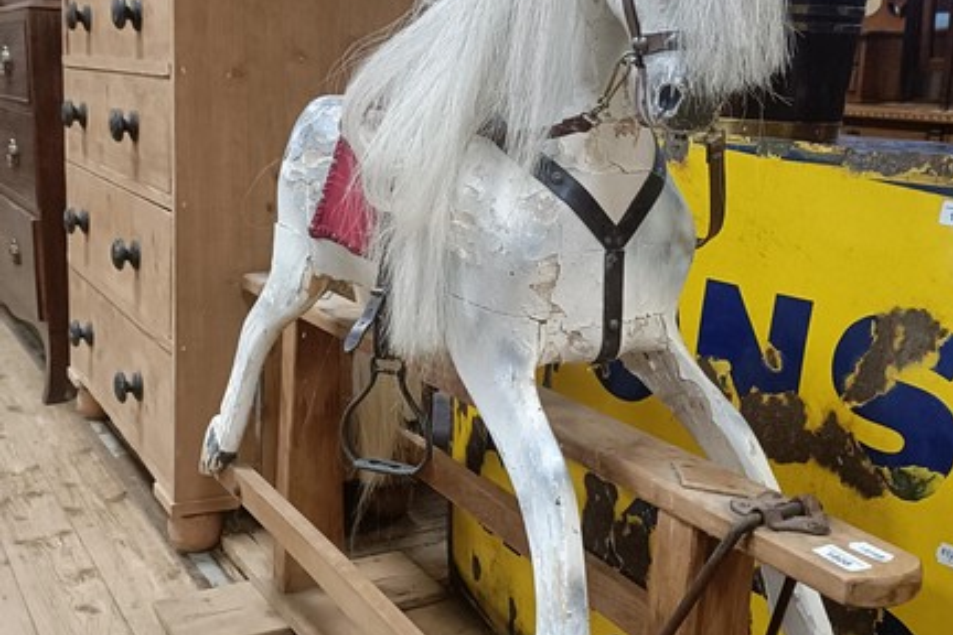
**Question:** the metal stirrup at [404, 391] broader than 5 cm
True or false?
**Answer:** true

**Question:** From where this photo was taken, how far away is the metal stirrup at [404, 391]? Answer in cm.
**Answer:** About 217.6 cm.

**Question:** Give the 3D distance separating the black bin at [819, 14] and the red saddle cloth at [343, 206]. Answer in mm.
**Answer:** 733 mm

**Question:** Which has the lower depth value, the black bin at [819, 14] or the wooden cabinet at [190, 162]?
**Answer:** It's the black bin.

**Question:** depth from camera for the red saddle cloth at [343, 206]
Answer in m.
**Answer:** Depth: 2.268 m.

